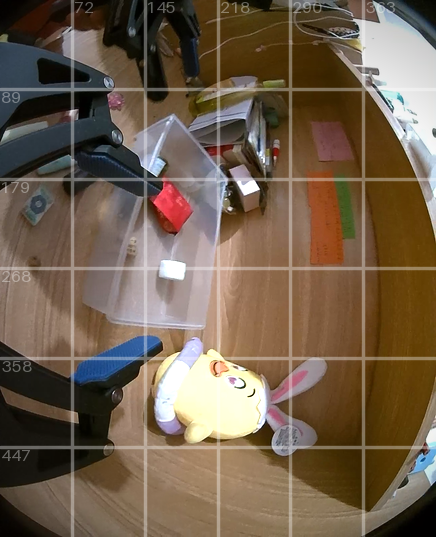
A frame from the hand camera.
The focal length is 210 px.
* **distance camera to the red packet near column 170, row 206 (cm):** 30
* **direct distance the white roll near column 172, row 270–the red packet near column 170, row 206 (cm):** 10
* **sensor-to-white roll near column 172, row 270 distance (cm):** 29
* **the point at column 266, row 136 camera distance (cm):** 39
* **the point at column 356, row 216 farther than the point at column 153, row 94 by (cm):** 21
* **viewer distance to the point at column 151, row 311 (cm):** 30
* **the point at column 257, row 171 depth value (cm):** 36
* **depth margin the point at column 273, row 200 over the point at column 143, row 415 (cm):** 16
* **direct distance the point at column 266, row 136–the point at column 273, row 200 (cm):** 15
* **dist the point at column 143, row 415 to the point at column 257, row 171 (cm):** 48
